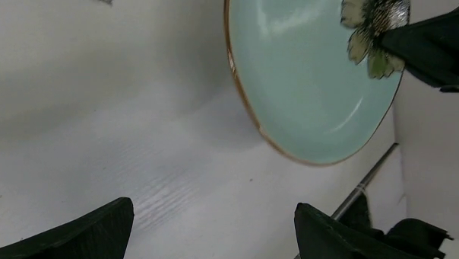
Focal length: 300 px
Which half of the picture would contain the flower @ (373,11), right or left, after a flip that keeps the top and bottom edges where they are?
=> left
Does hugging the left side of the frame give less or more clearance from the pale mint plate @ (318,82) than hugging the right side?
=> more
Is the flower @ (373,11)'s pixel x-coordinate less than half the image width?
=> no
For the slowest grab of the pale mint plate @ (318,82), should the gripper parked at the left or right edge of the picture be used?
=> left
